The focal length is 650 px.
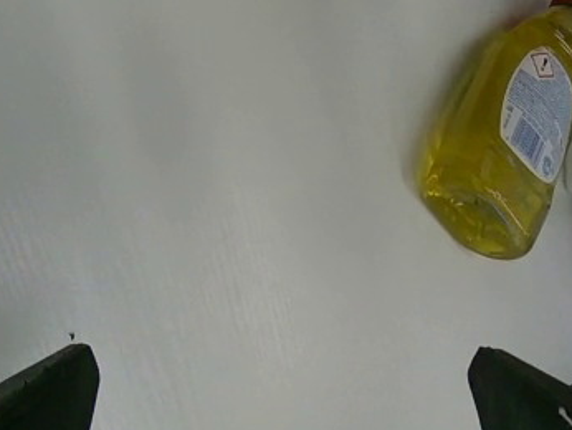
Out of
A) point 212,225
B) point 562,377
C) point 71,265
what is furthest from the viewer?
point 562,377

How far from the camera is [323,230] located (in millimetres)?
353

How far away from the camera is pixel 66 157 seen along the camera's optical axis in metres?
0.27

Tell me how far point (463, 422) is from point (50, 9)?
33.9 cm

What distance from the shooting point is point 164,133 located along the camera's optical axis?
11.83 inches

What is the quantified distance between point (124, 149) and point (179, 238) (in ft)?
0.15

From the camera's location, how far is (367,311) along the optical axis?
0.37m

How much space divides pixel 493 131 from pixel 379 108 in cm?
6.8

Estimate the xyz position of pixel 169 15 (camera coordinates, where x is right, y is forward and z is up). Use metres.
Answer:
(-0.053, 0.307, 0.091)

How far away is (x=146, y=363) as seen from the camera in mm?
287

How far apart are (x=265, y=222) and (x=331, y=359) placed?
86 millimetres

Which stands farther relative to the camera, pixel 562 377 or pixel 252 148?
pixel 562 377

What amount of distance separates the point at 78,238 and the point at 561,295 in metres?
0.38

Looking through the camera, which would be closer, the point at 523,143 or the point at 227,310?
the point at 227,310

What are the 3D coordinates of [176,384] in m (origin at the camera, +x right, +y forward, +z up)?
(-0.051, 0.295, -0.079)

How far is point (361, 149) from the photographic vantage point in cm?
37.3

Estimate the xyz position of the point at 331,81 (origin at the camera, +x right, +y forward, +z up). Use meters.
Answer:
(0.025, 0.363, 0.072)

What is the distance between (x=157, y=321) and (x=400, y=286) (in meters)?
0.16

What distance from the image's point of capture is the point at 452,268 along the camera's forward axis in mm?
414

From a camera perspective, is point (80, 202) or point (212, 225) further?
point (212, 225)

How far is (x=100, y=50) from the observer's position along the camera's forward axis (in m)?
0.29

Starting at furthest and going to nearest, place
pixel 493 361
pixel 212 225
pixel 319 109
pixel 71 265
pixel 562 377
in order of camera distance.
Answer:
pixel 562 377, pixel 319 109, pixel 212 225, pixel 71 265, pixel 493 361

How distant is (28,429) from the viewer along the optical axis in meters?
0.11
